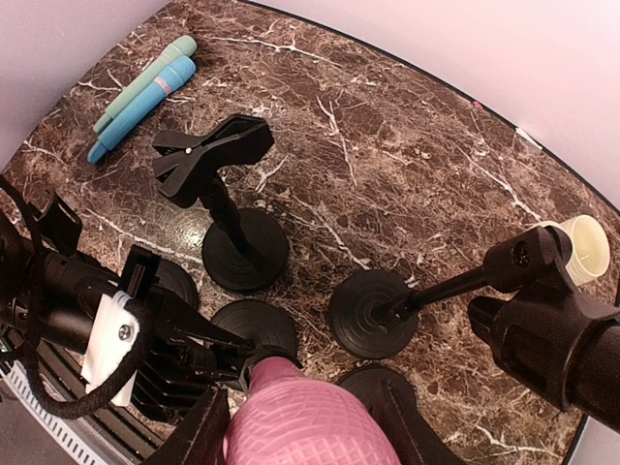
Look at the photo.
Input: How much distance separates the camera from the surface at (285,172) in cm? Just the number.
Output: 45.6
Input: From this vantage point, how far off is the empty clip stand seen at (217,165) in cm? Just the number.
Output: 20.0
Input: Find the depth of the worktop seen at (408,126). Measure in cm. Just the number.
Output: 48.9
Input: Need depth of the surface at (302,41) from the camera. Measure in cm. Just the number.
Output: 54.9
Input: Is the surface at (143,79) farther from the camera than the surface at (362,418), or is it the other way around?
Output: surface at (143,79)
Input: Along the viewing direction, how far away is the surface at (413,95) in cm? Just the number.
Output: 51.1
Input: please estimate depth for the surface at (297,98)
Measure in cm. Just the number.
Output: 50.0
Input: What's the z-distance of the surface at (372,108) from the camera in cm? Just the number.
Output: 49.7
